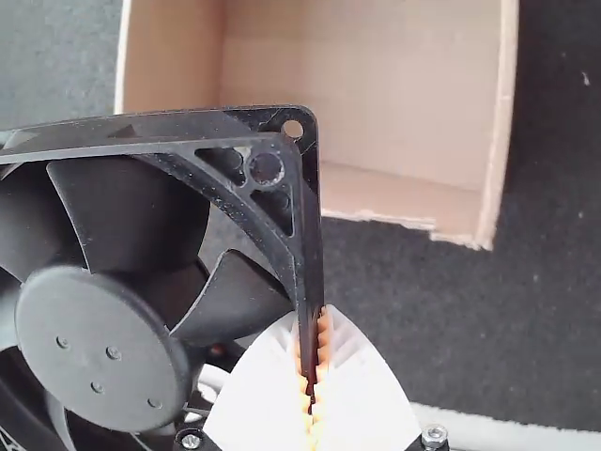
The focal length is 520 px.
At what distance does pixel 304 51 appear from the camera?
0.919 ft

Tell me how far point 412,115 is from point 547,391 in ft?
0.604

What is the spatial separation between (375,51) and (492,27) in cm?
6.8

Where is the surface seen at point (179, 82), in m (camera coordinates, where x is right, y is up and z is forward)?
(-0.071, 0.086, 0.270)

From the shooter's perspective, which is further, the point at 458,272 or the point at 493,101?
the point at 458,272

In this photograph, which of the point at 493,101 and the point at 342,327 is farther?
the point at 493,101

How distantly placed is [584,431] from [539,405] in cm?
4.3

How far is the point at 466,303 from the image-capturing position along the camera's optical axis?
28.1 centimetres

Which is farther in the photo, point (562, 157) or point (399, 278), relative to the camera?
point (399, 278)

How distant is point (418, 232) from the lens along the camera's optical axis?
0.922ft

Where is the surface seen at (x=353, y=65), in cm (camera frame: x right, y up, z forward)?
(2.5, 9.5, 27.2)

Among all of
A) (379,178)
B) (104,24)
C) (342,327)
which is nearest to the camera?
(342,327)

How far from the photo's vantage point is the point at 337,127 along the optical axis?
11.17 inches

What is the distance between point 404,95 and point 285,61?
0.073 meters

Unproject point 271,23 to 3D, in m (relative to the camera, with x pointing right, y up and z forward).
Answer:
(-0.021, 0.126, 0.283)

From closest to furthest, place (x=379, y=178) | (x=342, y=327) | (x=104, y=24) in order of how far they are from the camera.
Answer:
(x=342, y=327), (x=379, y=178), (x=104, y=24)

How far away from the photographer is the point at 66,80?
36.1 centimetres

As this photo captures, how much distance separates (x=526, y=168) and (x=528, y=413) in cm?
15.3

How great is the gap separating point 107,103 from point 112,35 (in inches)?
2.10

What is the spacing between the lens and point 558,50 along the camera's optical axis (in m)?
0.226

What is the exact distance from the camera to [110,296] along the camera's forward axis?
0.126 meters

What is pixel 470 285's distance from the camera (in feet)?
0.908

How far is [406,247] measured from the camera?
11.27 inches
